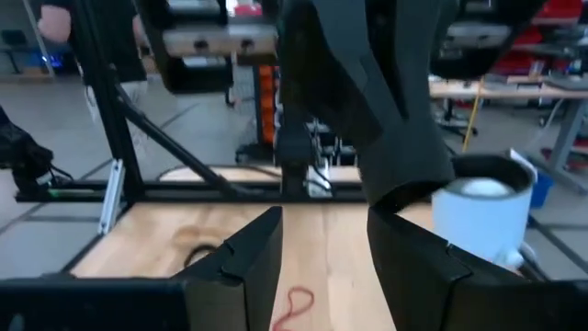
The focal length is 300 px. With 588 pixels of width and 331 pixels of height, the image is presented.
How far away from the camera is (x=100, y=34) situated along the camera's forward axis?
530 millimetres

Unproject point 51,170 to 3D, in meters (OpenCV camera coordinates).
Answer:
(-0.576, 0.008, 0.693)

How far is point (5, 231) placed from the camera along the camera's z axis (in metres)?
1.988

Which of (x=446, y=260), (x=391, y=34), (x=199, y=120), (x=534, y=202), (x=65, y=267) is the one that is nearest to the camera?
(x=446, y=260)

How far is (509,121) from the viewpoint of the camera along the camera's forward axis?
362.4 centimetres

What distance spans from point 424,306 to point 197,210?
2.034 feet

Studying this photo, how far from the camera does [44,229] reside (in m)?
1.998

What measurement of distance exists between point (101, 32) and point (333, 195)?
0.544 m

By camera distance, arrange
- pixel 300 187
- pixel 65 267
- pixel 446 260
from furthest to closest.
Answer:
pixel 300 187 > pixel 65 267 > pixel 446 260

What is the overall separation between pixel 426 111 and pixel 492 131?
3889 millimetres

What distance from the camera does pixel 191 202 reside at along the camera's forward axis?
66.4 centimetres

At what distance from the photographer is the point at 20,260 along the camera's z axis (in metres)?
1.721

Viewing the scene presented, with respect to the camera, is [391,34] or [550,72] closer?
[391,34]

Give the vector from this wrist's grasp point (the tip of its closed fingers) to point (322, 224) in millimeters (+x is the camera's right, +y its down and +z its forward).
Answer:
(43, 94, 470)

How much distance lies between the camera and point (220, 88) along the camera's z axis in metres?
0.154

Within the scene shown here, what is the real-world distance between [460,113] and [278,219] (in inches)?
165.83

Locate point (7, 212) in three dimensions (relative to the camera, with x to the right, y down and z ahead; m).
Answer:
(-2.152, 0.340, 2.198)

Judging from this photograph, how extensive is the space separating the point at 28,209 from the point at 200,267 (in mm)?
2953

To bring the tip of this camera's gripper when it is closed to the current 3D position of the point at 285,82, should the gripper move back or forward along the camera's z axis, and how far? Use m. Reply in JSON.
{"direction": "forward", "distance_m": 0.026}

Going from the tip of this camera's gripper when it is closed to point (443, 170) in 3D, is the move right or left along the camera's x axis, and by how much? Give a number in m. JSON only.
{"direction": "right", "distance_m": 0.036}

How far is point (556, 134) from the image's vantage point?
3179mm

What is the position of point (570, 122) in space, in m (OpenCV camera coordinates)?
(2.157, -0.350, 2.309)

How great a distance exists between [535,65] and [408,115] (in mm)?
3012

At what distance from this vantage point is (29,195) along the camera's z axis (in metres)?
0.671

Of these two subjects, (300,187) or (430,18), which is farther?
(300,187)

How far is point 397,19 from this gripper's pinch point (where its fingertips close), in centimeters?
8.1

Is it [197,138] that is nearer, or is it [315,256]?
[315,256]
